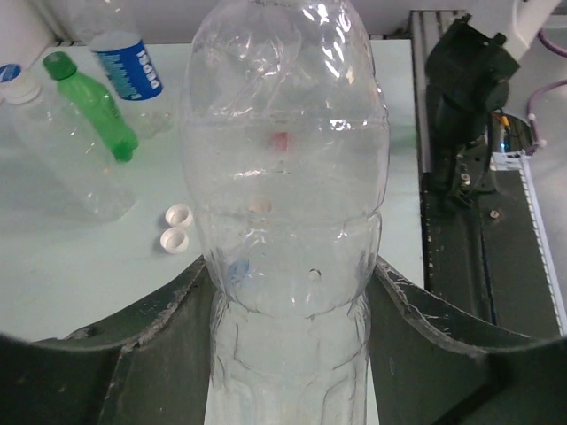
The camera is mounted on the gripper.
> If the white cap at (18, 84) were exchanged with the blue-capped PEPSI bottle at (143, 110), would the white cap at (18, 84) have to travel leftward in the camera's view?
no
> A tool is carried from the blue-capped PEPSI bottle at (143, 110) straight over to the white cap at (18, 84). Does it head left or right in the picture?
left
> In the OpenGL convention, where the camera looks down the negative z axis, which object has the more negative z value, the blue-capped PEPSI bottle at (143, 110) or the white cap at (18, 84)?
the blue-capped PEPSI bottle
